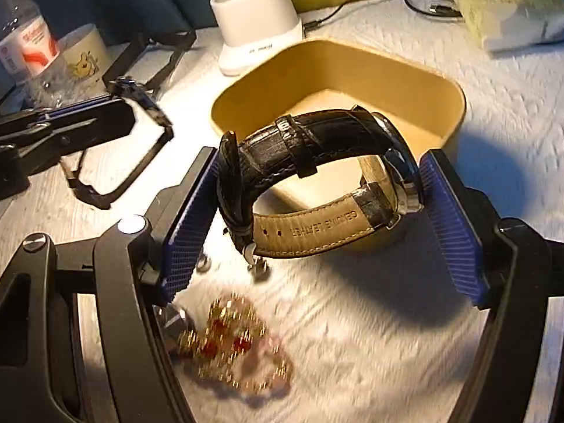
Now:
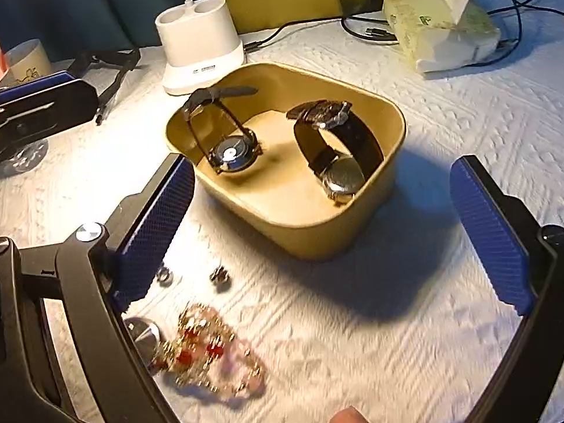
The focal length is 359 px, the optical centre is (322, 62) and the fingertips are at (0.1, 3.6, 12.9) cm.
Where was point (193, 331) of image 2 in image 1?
[223, 323]
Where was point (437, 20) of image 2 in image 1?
out of view
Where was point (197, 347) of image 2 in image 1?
[225, 339]
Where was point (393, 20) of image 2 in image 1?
out of view
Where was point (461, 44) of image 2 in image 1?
[529, 20]
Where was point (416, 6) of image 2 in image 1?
out of view
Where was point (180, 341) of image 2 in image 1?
[208, 331]
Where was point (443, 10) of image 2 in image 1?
out of view
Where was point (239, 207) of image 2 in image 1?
[281, 194]
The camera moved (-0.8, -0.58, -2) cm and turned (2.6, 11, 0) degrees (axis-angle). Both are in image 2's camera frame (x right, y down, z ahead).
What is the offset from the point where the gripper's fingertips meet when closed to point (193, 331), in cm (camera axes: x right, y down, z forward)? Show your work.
In image 1: (223, 323)
Lens distortion: too large to triangulate
Estimated depth ~ 15.3 cm
Right of the camera ~ -7.4 cm
Down from the camera ~ 15.4 cm
From the fingertips = (right, down, depth) - fingertips = (-7.4, 15.4, 15.3) - (0.1, 3.6, 12.9) = (-7.5, 11.8, 2.4) cm
Between the fingers? no
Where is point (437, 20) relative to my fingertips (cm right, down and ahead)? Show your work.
In image 1: out of view, so can't triangulate
Estimated depth ~ 32.2 cm
Right of the camera ~ 10.7 cm
Down from the camera ~ -4.0 cm
From the fingertips = (right, down, depth) - fingertips = (10.7, -4.0, 32.2) - (0.1, 3.6, 12.9) = (10.6, -7.6, 19.3) cm
Between the fingers? no
